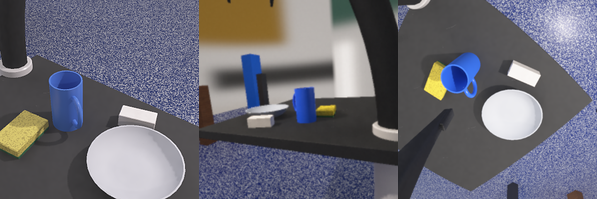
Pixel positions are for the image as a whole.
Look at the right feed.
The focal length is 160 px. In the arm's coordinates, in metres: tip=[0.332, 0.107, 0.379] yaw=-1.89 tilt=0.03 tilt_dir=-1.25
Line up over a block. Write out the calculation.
Block: at (523, 73)
Going straight down, the gripper lands at: (519, 39)
Error right in the picture ≈ 0.007 m
Error up in the picture ≈ -0.084 m
Picture right, in the arm's axes = (cos(yaw), sin(yaw)) = (cos(-1.89), sin(-1.89)) = (-0.314, -0.949)
Picture up, in the arm's axes = (-sin(yaw), cos(yaw)) = (0.949, -0.314)
Move = error right × picture right + error up × picture up = 0.007 × (-0.314, -0.949) + (-0.084) × (0.949, -0.314) = (-0.082, 0.020) m
New position = tip + move = (0.332, 0.107) + (-0.082, 0.020) = (0.250, 0.127) m
Length of the move = √((-0.082)² + 0.020²) = 0.084 m
Lined up already (within 0.02 m)? 0.084 ≥ 0.02, so no
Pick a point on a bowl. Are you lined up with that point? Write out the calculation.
Bowl: at (512, 114)
Going straight down, the gripper lands at: (519, 39)
Error right in the picture ≈ -0.033 m
Error up in the picture ≈ -0.227 m
Picture right, in the arm's axes = (cos(yaw), sin(yaw)) = (cos(-1.89), sin(-1.89)) = (-0.314, -0.949)
Picture up, in the arm's axes = (-sin(yaw), cos(yaw)) = (0.949, -0.314)
Move = error right × picture right + error up × picture up = -0.033 × (-0.314, -0.949) + (-0.227) × (0.949, -0.314) = (-0.205, 0.103) m
New position = tip + move = (0.332, 0.107) + (-0.205, 0.103) = (0.127, 0.210) m
Length of the move = √((-0.205)² + 0.103²) = 0.229 m
Lined up (within 0.02 m)? 0.229 ≥ 0.02, so no
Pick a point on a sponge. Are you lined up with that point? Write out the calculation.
Sponge: at (435, 81)
Going straight down, the gripper lands at: (519, 39)
Error right in the picture ≈ -0.245 m
Error up in the picture ≈ -0.095 m
Picture right, in the arm's axes = (cos(yaw), sin(yaw)) = (cos(-1.89), sin(-1.89)) = (-0.314, -0.949)
Picture up, in the arm's axes = (-sin(yaw), cos(yaw)) = (0.949, -0.314)
Move = error right × picture right + error up × picture up = -0.245 × (-0.314, -0.949) + (-0.095) × (0.949, -0.314) = (-0.013, 0.262) m
New position = tip + move = (0.332, 0.107) + (-0.013, 0.262) = (0.319, 0.369) m
Length of the move = √((-0.013)² + 0.262²) = 0.262 m
Lined up (within 0.02 m)? 0.262 ≥ 0.02, so no
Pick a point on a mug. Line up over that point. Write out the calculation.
Mug: at (458, 76)
Going straight down, the gripper lands at: (519, 39)
Error right in the picture ≈ -0.164 m
Error up in the picture ≈ -0.081 m
Picture right, in the arm's axes = (cos(yaw), sin(yaw)) = (cos(-1.89), sin(-1.89)) = (-0.314, -0.949)
Picture up, in the arm's axes = (-sin(yaw), cos(yaw)) = (0.949, -0.314)
Move = error right × picture right + error up × picture up = -0.164 × (-0.314, -0.949) + (-0.081) × (0.949, -0.314) = (-0.025, 0.181) m
New position = tip + move = (0.332, 0.107) + (-0.025, 0.181) = (0.307, 0.288) m
Length of the move = √((-0.025)² + 0.181²) = 0.183 m
Lined up already (within 0.02 m)? 0.183 ≥ 0.02, so no
